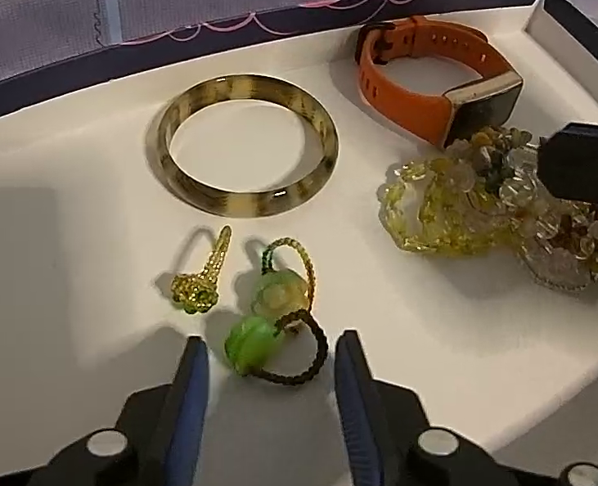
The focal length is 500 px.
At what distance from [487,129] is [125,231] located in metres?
0.126

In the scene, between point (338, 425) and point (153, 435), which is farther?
point (338, 425)

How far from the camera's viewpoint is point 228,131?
0.175m

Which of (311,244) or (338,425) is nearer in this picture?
(338,425)

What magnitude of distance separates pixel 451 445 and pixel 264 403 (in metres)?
0.061

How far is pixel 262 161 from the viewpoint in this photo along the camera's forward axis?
0.169 meters

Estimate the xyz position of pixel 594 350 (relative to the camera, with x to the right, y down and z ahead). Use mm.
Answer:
(100, 37, 145)

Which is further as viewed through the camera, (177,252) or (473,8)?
(473,8)

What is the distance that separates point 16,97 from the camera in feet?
0.491

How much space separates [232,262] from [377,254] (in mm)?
45

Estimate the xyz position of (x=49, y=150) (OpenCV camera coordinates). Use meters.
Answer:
(-0.089, -0.033, 0.161)

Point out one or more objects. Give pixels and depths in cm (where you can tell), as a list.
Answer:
- tortoiseshell bangle (243,146)
- white tray (6,234): 14.4 cm
- orange watch (439,74): 20.7 cm

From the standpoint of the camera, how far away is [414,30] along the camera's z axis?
0.201 metres

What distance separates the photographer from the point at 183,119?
0.176 metres

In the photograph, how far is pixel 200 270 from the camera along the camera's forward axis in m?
0.146

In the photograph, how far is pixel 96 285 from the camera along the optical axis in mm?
140

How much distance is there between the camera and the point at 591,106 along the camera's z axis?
0.215 meters

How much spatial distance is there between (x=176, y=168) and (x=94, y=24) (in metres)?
0.109
